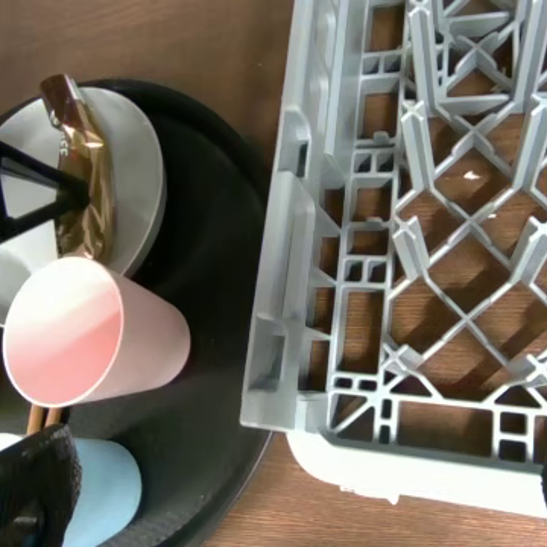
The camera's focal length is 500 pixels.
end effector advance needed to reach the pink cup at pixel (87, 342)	16.6 centimeters.
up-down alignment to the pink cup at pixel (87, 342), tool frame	Down: 8.2 centimeters.
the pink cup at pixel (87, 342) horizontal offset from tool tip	Left: 12.7 centimeters.
